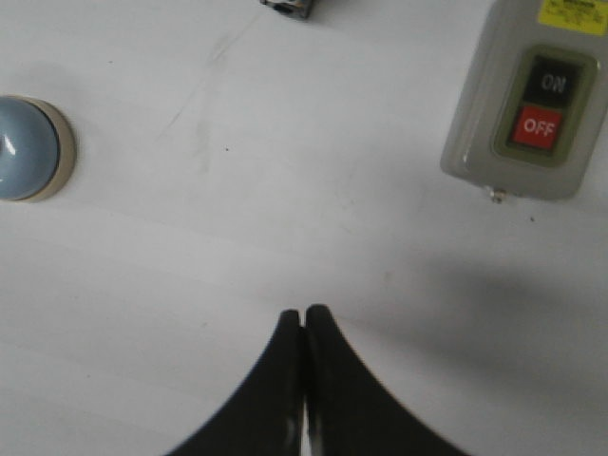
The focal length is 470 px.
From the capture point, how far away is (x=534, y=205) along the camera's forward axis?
274mm

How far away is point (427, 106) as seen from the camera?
273 mm

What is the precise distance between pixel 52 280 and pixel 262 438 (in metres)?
0.28

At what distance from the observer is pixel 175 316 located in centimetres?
29.4

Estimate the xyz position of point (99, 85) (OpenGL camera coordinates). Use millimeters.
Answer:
(-121, 79, -284)

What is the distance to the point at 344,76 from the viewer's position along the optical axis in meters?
0.28

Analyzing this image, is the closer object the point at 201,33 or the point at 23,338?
the point at 201,33

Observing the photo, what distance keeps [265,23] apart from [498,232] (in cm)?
18.3

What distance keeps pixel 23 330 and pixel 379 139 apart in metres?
0.25

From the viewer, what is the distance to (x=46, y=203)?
29.2 cm

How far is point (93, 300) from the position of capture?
296 millimetres

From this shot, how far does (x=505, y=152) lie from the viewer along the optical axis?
0.22 meters

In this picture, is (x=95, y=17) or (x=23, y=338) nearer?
(x=95, y=17)

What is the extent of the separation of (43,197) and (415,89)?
0.23 metres

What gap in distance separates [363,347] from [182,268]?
0.12m

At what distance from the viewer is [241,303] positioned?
29.1 centimetres

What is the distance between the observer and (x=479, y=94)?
0.746ft

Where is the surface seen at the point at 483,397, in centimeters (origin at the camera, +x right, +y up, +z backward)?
(11.0, -10.9, -28.6)

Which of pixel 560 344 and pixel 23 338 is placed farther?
pixel 23 338

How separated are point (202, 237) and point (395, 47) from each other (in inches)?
6.30

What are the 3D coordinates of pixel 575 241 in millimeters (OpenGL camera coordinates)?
(160, -14, -275)
